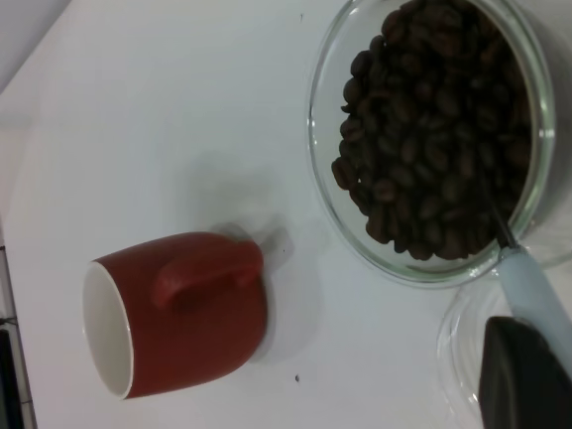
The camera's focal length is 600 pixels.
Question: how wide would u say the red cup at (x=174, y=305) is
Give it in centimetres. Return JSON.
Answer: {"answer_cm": 11.2}

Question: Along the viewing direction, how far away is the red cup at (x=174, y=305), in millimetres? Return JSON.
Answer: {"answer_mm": 326}

